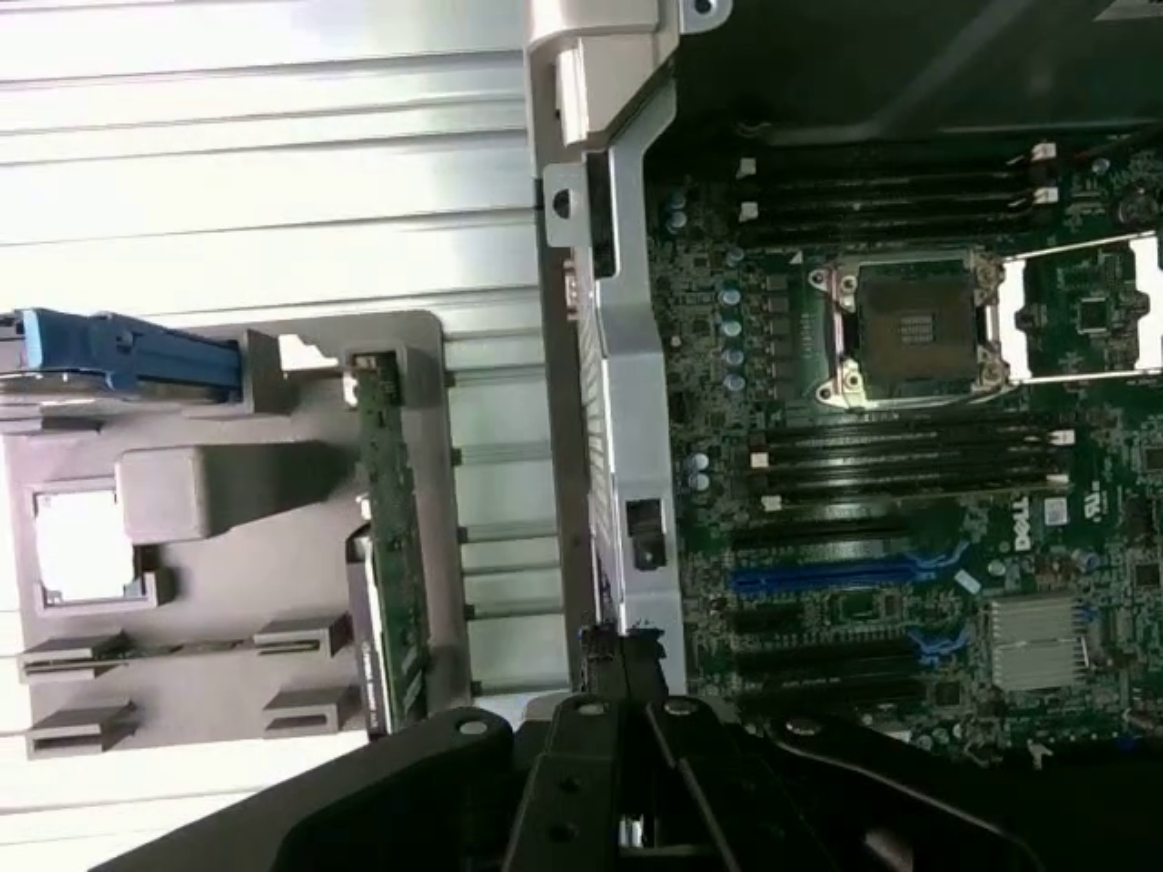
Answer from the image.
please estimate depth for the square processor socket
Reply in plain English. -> Estimated at 35.0 centimetres.
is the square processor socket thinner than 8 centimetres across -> Yes
